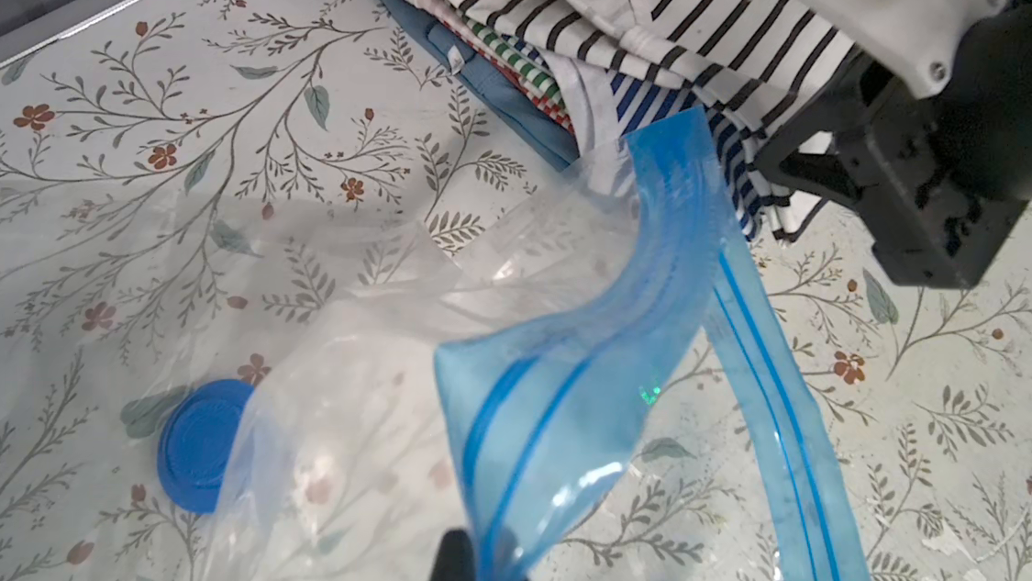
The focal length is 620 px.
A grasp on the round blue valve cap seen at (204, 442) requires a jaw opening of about 3 cm.
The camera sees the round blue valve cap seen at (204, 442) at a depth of 27 cm.
